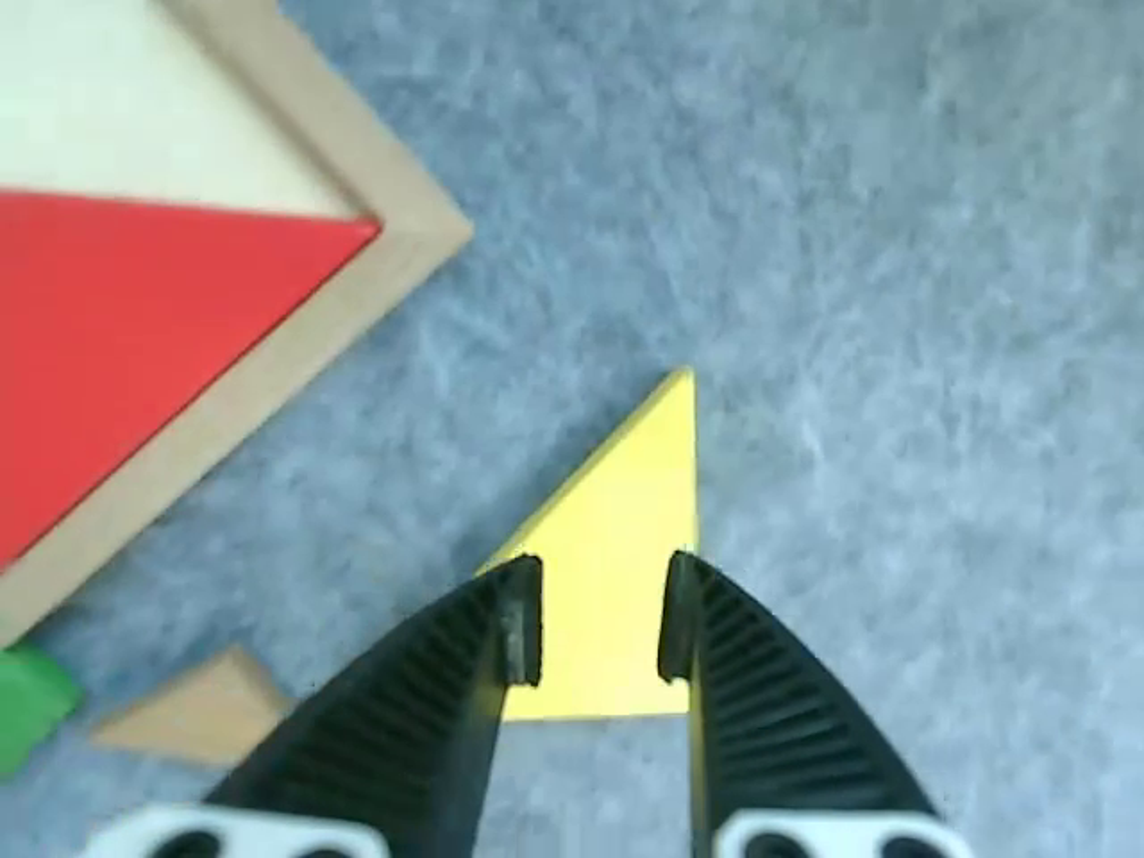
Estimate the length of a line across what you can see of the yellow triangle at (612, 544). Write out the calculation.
Physical span ≈ 3.7 cm
Endpoints: (502, 546), (695, 543)
Span in pixels = √((695 − 502)² + (546 − 543)²) = 193 px
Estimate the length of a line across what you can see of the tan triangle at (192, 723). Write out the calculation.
Physical span ≈ 1.9 cm
Endpoints: (169, 683), (216, 764)
Span in pixels = √((216 − 169)² + (764 − 683)²) = 94 px
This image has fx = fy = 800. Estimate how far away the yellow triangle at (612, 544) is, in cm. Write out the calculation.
Depth = focal length × physical span ÷ span in pixels = 800 × 3.7 ÷ 193 = 15.3 cm
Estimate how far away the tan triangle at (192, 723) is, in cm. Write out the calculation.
Depth = focal length × physical span ÷ span in pixels = 800 × 1.9 ÷ 94 = 16.2 cm
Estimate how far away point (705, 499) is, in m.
0.156
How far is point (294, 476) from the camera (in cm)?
15.2
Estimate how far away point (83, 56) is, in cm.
12.8
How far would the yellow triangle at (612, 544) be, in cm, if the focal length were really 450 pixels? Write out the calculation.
Depth = focal length × physical span ÷ span in pixels = 450 × 3.7 ÷ 193 = 8.6 cm
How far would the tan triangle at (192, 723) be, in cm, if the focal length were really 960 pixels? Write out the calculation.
Depth = focal length × physical span ÷ span in pixels = 960 × 1.9 ÷ 94 = 19.4 cm
